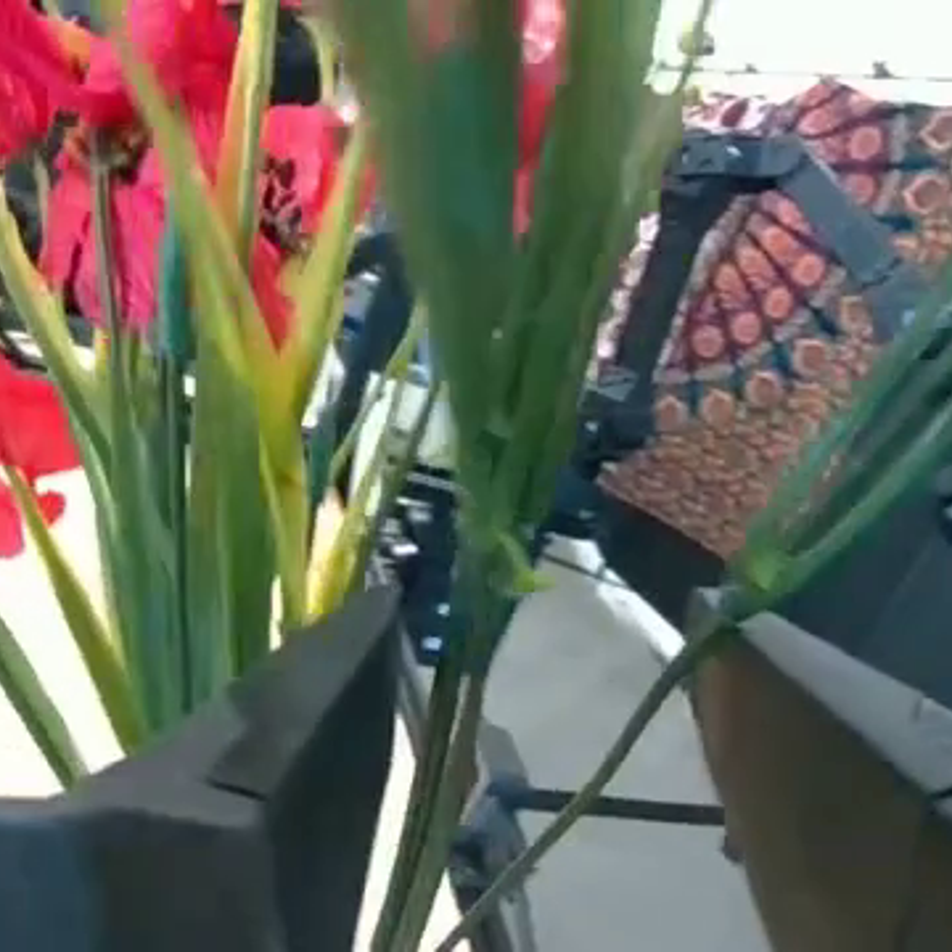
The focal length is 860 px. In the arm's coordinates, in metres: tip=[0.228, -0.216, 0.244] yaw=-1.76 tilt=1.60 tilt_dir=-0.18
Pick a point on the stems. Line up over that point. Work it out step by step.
Stems: pixel (472, 397)
Where the gripper would land: below the image
Error right in the image ≈ -0.022 m
Error up in the image ≈ -0.003 m
Image right, in the arm's axes = (cos(yaw), sin(yaw)) = (cos(-1.76), sin(-1.76)) = (-0.188, -0.982)
Image up, in the arm's axes = (-sin(yaw), cos(yaw)) = (0.982, -0.188)
Move = error right * image right + error up * image up = -0.022 * (-0.188, -0.982) + (-0.003) * (0.982, -0.188) = (0.001, 0.022) m
New position = tip + move = (0.228, -0.216) + (0.001, 0.022) = (0.229, -0.194) m
Length of the move = sqrt(0.001^2 + 0.022^2) = 0.022 m
Lined up to begin with (within 0.02 m)? 0.022 >= 0.02, so no
